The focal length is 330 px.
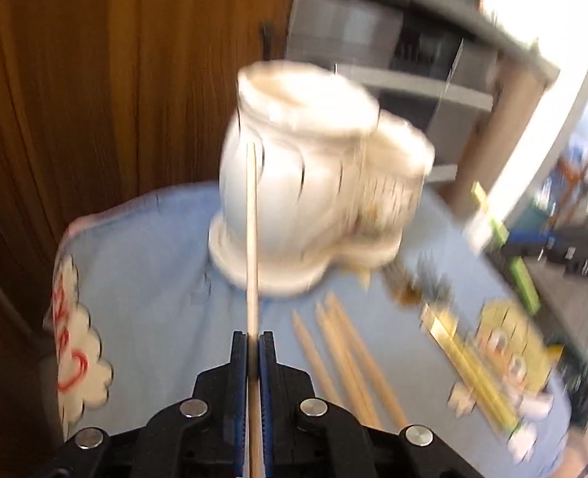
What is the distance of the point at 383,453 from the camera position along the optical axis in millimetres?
65

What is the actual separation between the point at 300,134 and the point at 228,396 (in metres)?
0.133

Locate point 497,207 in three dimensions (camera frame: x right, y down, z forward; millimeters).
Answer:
(817, -136, 1153)

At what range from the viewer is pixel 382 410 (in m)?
0.213

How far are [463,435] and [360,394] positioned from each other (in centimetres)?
10.3

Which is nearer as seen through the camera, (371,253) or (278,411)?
(278,411)

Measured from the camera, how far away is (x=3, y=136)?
0.265m

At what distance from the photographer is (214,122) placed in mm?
428

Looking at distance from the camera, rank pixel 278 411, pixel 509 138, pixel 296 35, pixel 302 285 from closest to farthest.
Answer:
pixel 278 411, pixel 302 285, pixel 296 35, pixel 509 138

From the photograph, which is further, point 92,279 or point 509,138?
point 509,138

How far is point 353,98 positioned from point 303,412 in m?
0.187

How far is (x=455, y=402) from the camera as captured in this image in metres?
0.231

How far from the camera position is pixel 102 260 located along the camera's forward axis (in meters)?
0.230

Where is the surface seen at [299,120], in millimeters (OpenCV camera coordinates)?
(4, -60, 162)

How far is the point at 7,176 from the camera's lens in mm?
299

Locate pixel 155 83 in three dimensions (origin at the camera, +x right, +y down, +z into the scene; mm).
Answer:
(-158, -189, 343)

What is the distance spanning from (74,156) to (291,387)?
0.403 metres

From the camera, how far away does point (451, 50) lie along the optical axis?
0.533m

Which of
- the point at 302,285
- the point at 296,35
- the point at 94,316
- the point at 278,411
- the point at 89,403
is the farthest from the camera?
the point at 296,35

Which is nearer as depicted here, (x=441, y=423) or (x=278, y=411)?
(x=278, y=411)

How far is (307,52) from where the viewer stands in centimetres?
41.5

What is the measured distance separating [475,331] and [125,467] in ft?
1.069
